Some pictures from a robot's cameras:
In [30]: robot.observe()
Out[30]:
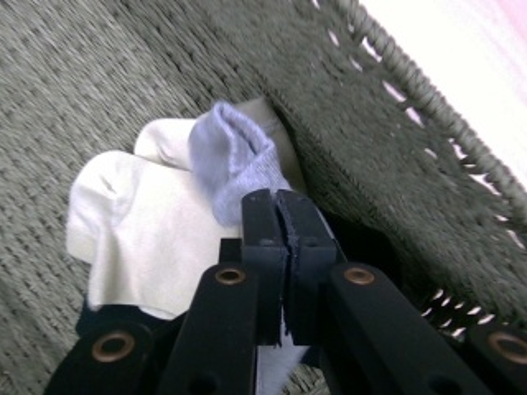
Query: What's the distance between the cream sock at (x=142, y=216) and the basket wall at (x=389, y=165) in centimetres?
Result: approximately 12.8 cm
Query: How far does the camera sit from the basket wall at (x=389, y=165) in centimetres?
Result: approximately 16.6 cm
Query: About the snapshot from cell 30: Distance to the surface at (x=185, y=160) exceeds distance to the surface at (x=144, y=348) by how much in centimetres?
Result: approximately 14.1 cm
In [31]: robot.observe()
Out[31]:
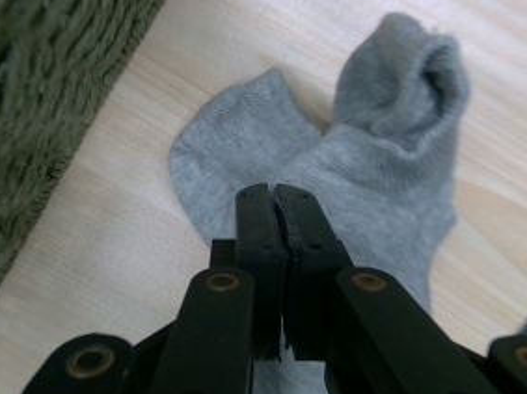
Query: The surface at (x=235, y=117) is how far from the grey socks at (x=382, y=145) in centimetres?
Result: approximately 5.0 cm
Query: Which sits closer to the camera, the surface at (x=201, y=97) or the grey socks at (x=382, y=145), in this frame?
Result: the grey socks at (x=382, y=145)
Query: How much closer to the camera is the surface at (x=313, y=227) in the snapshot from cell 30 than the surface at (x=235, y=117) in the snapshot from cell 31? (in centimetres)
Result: 5.2 cm
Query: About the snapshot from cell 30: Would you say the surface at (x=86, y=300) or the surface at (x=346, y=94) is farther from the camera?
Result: the surface at (x=86, y=300)
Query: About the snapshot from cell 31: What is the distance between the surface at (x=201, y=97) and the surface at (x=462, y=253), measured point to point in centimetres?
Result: approximately 12.0 cm
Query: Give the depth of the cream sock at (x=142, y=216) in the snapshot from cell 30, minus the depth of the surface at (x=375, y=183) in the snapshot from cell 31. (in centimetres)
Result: 5.9 cm
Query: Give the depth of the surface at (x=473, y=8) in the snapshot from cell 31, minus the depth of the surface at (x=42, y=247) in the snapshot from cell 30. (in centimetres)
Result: -6.6 cm
